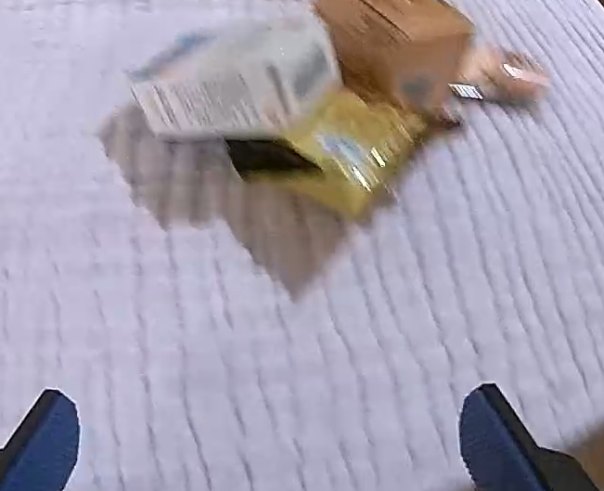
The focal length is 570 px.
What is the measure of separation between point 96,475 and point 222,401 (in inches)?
1.76

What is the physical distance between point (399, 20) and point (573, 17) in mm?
272

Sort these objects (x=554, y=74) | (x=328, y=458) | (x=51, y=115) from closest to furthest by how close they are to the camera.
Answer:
1. (x=328, y=458)
2. (x=51, y=115)
3. (x=554, y=74)

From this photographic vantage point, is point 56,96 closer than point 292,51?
No

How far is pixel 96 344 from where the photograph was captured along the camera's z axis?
6.68 inches

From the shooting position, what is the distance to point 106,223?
19.7 centimetres

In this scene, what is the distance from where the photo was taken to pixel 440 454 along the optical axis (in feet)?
0.558

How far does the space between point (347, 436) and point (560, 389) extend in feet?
0.282

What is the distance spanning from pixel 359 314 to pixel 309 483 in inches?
2.43

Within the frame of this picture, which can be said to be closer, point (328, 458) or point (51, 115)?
point (328, 458)

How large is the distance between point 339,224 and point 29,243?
11.5 centimetres

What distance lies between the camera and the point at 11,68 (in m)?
0.239

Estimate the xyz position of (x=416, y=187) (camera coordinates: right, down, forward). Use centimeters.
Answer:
(4.8, -2.4, 23.7)

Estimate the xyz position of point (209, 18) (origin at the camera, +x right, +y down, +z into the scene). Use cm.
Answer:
(-4.8, -12.2, 28.6)

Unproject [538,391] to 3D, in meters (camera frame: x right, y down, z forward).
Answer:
(0.087, 0.052, 0.190)

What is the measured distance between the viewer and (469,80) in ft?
0.893

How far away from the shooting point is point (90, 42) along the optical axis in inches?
10.17

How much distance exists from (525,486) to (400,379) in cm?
10.2

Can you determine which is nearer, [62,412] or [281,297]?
[62,412]

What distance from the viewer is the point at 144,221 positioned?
0.201 meters

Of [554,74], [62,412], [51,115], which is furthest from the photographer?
[554,74]

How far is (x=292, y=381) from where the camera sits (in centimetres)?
17.6

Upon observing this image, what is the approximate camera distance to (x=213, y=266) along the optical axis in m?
0.196
